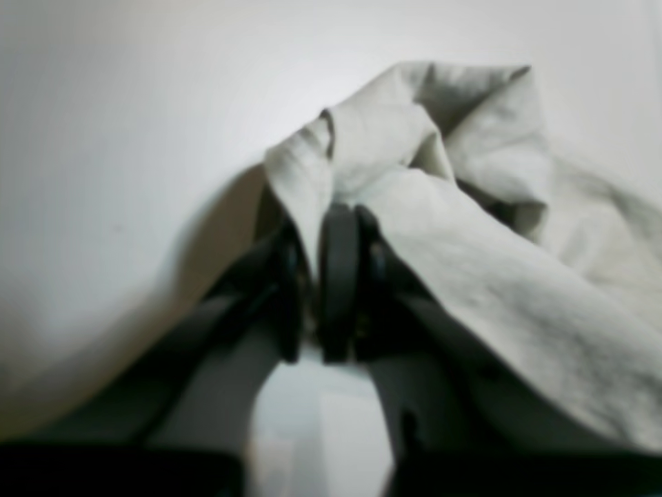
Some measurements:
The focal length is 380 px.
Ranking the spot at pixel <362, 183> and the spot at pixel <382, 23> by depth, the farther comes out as the spot at pixel <382, 23>.
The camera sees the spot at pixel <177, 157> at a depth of 14.8 cm.
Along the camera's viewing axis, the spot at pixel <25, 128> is 13.3 cm out.
